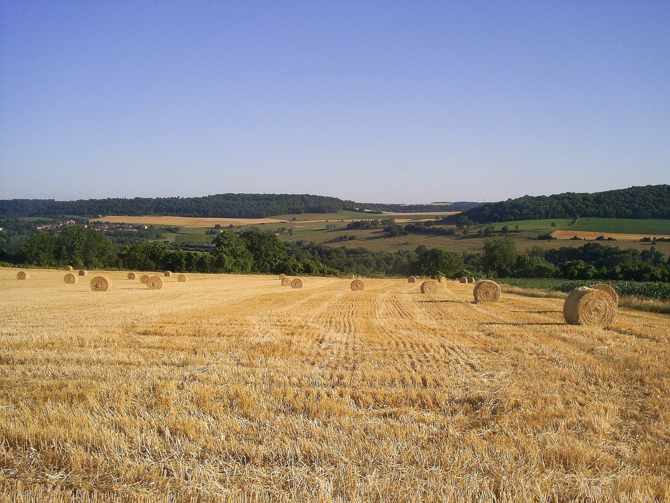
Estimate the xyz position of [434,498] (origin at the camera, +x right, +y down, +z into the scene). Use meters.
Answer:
(0.85, 2.11, 3.98)

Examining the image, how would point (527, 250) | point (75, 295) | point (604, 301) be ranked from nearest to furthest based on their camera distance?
point (604, 301)
point (75, 295)
point (527, 250)

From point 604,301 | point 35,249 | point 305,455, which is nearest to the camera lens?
point 305,455

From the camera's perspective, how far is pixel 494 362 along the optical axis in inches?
347

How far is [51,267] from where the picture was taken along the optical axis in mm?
56750

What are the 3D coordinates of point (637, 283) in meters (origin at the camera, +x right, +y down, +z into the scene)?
(21.09, 2.25, 32.50)

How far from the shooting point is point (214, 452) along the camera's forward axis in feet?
15.8

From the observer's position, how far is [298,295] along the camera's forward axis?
1085 inches

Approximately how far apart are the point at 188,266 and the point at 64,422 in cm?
5912

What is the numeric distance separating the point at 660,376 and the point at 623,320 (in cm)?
987

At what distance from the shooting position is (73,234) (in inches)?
2731

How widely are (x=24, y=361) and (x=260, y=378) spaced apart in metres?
4.46

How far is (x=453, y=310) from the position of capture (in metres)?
19.1

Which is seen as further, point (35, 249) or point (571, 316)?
point (35, 249)

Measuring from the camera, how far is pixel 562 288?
3809 centimetres

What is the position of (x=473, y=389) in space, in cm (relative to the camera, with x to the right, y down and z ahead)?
(207, 205, 695)

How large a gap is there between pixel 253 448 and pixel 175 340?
641 centimetres

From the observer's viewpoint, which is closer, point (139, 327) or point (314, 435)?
point (314, 435)

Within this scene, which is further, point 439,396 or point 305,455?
point 439,396

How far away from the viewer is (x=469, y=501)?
3908 millimetres

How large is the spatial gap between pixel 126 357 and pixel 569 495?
7.53m

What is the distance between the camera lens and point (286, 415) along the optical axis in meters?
5.77

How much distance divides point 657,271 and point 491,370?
144 ft
